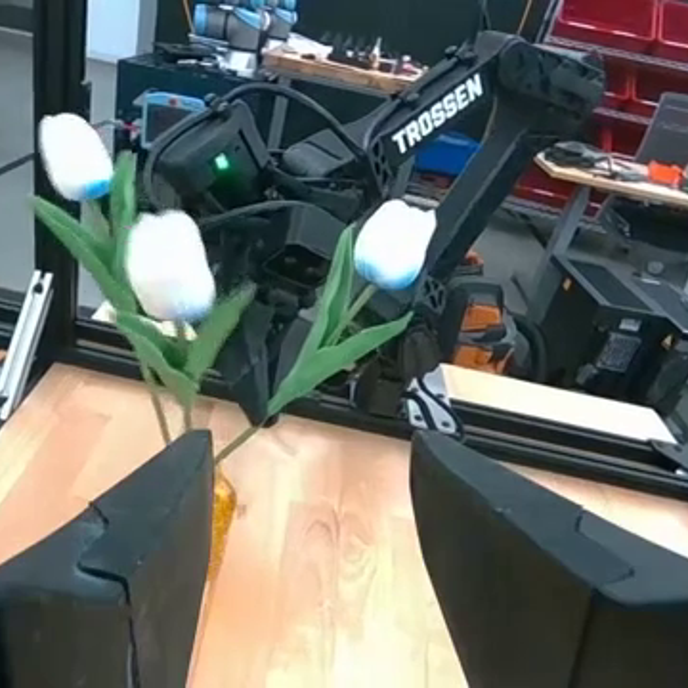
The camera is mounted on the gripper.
**Measure the sideways offset of the broad green leaf @ (x=83, y=245) from the jaws. Give it in metres. Answer in a sentence.**
Lining my fingers up with the broad green leaf @ (x=83, y=245) takes a sideways move of 0.111 m to the left.

**In this picture, how far from the camera is the broad green leaf @ (x=83, y=245), in metres? Answer in a sentence.**
The depth at the broad green leaf @ (x=83, y=245) is 0.356 m.

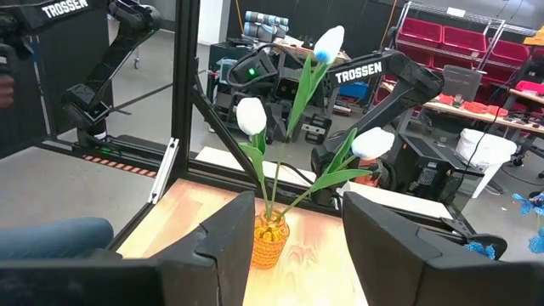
**In this picture, how far from the camera is the broad green leaf @ (x=299, y=104), in metres? Answer in a sentence.**
The depth at the broad green leaf @ (x=299, y=104) is 0.430 m.

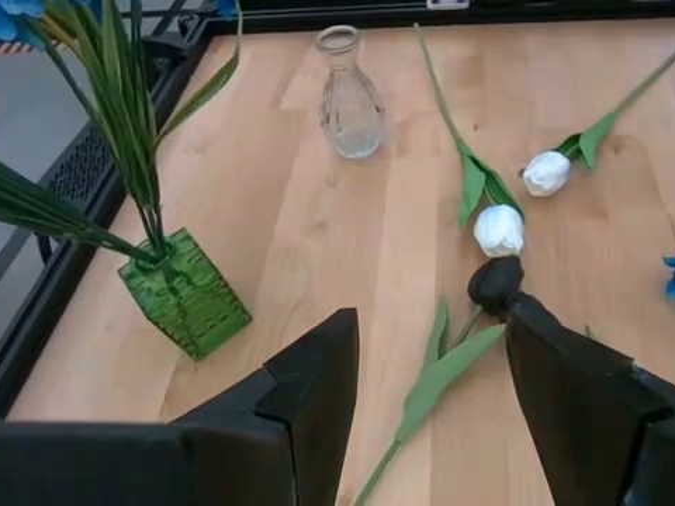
**In this picture, how far from the camera is the green vase, in metres? Answer in a sentence.**
The depth at the green vase is 0.294 m.

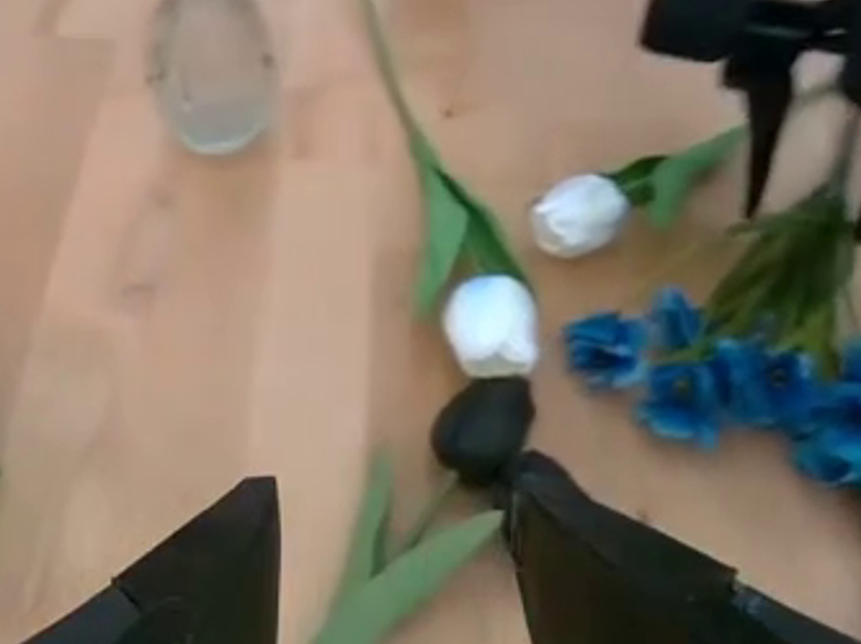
**In this picture, how far from the camera is the white tulip @ (x=485, y=312), in metres? Answer in a sentence.**
The depth at the white tulip @ (x=485, y=312) is 0.330 m.

